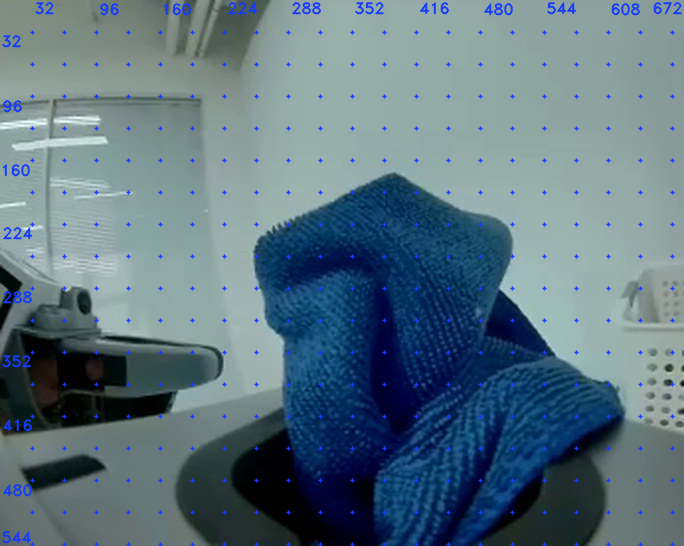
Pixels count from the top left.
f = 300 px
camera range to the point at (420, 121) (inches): 25.1
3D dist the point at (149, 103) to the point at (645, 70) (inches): 98.8
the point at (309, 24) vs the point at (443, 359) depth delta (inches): 36.3
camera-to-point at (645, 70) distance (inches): 9.2
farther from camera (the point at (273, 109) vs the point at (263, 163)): point at (263, 163)
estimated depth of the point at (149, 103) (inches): 68.8
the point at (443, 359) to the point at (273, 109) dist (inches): 64.2
